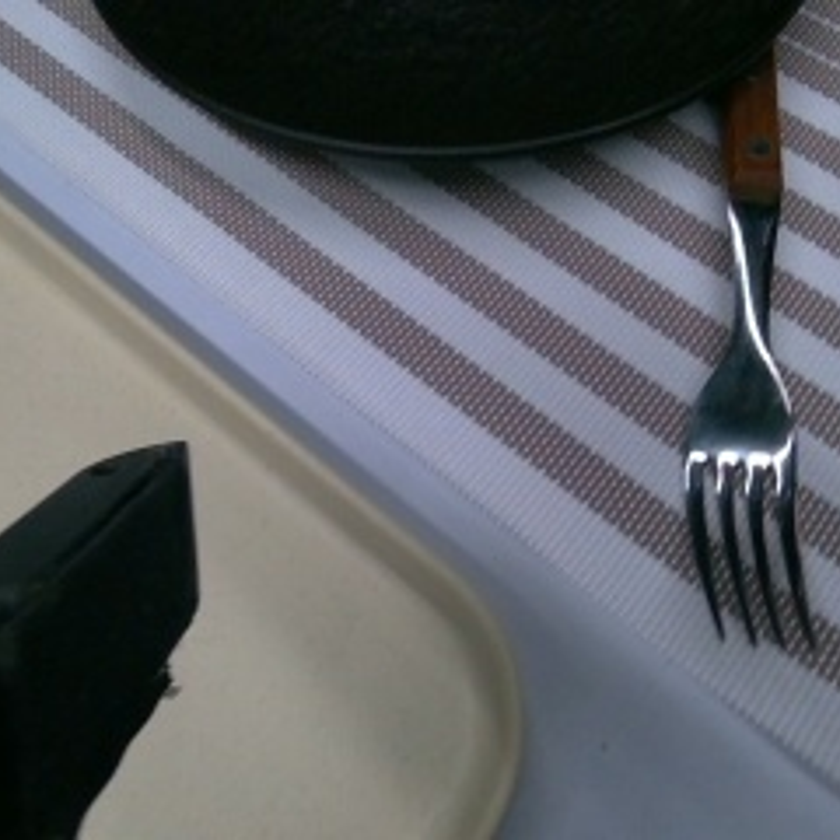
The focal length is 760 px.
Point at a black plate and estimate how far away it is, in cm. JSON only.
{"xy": [383, 78], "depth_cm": 19.5}
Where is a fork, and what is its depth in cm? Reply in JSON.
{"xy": [740, 432], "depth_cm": 17.0}
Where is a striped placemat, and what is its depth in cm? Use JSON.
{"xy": [491, 295], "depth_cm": 18.7}
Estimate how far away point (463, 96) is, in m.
0.190
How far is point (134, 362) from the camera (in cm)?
17.7
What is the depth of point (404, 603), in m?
0.155
